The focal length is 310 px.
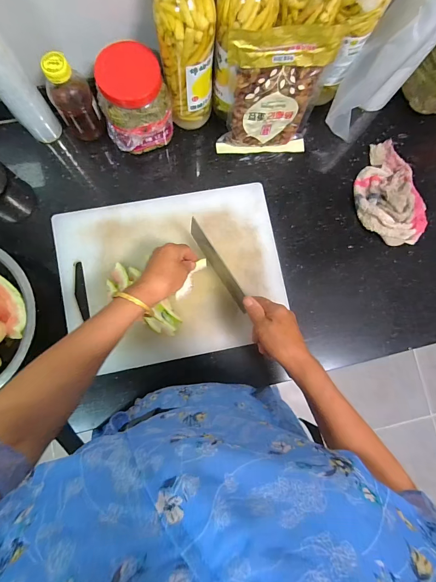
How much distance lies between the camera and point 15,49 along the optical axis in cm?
47.4

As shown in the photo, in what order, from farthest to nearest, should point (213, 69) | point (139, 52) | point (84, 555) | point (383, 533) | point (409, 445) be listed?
point (409, 445), point (213, 69), point (139, 52), point (383, 533), point (84, 555)

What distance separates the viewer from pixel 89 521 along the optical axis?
145mm

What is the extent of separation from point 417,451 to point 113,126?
5.510 feet

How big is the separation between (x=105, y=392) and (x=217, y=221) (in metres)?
0.364

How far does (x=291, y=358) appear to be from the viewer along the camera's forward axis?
0.405m

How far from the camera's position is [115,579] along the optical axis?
0.133 metres

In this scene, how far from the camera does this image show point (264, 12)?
0.410 metres

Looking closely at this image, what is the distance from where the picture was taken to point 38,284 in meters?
0.811

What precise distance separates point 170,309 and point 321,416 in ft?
0.934

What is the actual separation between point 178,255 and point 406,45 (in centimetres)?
48.6

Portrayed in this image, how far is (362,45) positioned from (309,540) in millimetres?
652

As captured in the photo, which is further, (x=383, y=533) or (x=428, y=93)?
(x=428, y=93)

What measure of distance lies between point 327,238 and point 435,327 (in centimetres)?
26.8

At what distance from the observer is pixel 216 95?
56.3 cm

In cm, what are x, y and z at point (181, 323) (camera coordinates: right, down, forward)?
(-6.4, 5.7, 54.5)

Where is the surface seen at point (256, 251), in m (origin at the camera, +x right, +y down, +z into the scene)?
(0.070, -0.072, 0.571)

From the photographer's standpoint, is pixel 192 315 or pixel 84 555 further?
pixel 192 315

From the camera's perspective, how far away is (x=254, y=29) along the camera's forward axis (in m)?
0.419

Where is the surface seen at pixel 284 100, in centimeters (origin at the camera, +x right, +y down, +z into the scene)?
(11.1, -31.6, 51.5)

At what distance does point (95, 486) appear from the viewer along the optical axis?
159 mm

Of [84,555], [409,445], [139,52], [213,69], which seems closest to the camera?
[84,555]

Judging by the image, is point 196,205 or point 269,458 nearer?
point 269,458
